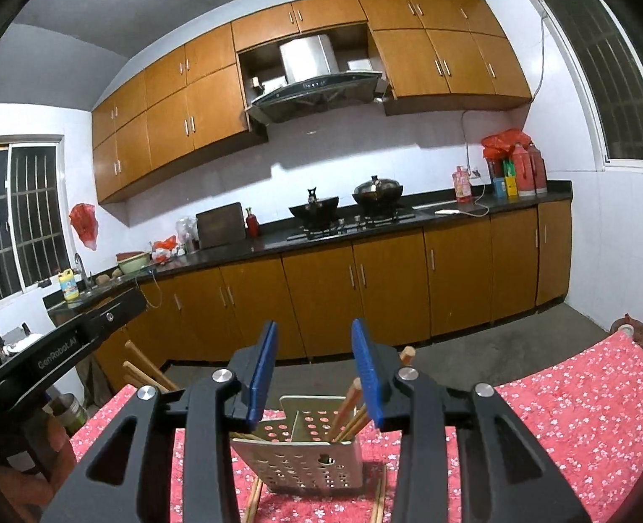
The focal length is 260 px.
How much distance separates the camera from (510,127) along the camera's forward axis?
1.486 meters

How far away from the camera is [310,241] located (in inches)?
52.31

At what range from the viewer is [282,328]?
4.833 ft

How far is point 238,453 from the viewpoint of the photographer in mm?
208

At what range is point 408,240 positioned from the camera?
1.268 metres

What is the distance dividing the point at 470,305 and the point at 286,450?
145.0 centimetres

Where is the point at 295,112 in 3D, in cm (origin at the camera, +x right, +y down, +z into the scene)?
(-17.5, -102.0, 156.7)

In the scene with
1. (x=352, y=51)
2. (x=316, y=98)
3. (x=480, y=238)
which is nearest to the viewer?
(x=480, y=238)

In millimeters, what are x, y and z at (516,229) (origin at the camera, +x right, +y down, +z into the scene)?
(1123, -179, 1175)

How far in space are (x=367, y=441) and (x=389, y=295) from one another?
42.97 inches

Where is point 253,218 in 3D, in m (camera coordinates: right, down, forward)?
(-0.497, -0.318, 1.845)

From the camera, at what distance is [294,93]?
1.262m

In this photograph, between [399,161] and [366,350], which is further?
[399,161]

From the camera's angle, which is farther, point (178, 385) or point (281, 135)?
point (281, 135)

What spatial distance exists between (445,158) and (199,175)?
1.926 meters

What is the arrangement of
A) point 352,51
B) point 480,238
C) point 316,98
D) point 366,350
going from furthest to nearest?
point 352,51 > point 316,98 > point 480,238 > point 366,350

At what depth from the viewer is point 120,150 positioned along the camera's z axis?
1503 mm

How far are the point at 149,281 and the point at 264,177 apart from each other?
112.9 cm

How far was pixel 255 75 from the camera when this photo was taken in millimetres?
1584

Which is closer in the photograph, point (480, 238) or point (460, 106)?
point (480, 238)

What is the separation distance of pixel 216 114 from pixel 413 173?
1408mm

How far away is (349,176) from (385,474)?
1757mm

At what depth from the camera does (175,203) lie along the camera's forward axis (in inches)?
77.10
